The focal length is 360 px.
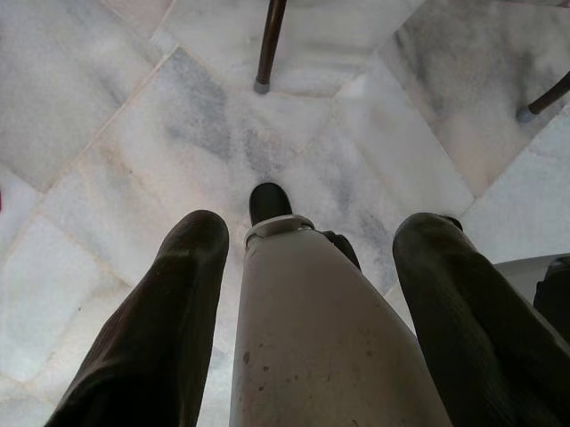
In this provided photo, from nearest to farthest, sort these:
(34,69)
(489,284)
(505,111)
(489,284) < (34,69) < (505,111)

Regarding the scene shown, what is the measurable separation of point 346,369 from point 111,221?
0.592m

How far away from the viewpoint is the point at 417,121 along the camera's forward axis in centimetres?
62.4

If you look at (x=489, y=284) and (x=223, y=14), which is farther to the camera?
(x=223, y=14)

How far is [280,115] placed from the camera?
0.607 metres

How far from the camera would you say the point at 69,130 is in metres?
0.586

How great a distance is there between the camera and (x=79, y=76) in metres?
0.579

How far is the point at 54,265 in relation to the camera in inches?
23.72

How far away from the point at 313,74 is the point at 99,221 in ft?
1.418

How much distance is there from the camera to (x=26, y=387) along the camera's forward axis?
2.026 ft

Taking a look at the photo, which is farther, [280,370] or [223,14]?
[223,14]

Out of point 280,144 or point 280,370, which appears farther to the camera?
point 280,144

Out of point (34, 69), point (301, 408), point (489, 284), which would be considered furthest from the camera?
point (34, 69)

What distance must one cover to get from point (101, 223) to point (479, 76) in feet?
2.268

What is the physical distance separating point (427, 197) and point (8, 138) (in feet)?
2.311

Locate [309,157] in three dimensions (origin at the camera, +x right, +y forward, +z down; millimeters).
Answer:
(37, 617, -96)

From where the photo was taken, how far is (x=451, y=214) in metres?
0.643

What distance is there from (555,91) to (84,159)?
756mm

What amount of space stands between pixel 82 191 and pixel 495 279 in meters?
0.650

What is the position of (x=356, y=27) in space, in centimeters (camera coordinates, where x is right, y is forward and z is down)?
(11.5, 60.2, -31.3)

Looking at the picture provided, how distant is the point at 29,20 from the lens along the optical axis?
56.7cm

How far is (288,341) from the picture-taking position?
113mm

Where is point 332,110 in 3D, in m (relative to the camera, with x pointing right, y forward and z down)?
(0.076, 0.613, -0.175)
